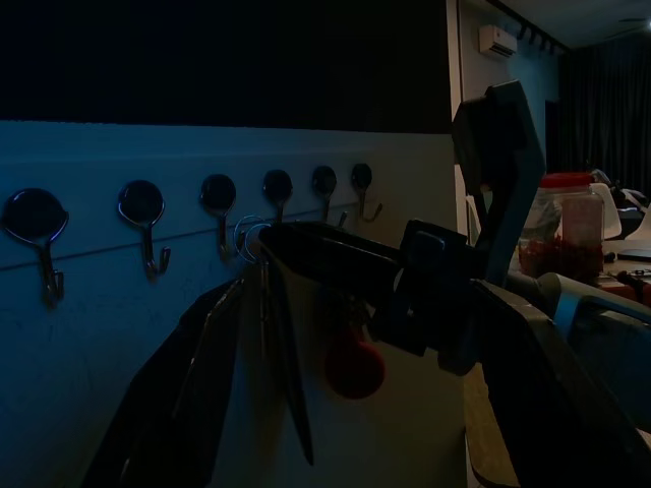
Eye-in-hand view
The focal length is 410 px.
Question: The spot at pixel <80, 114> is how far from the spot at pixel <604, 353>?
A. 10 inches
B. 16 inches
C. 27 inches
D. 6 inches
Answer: A

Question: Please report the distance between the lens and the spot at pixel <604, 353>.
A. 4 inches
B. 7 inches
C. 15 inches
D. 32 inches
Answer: B

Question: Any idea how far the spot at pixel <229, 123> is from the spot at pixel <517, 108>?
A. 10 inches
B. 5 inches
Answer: B

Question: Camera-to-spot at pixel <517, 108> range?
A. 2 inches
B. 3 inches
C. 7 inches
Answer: C

